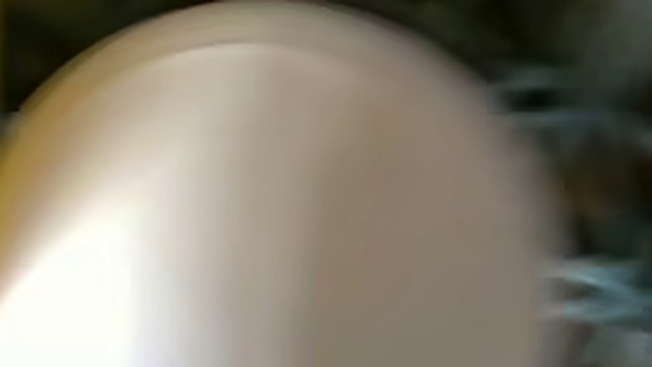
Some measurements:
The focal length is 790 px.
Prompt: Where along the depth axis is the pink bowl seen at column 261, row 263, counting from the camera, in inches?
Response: 5 in

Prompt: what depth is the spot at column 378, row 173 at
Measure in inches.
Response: 5 in

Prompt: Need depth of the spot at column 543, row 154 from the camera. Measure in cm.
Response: 20 cm

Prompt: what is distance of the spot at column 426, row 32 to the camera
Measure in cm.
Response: 21 cm

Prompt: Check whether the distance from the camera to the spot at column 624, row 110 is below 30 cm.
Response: Yes

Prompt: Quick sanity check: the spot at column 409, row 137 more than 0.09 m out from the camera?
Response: Yes

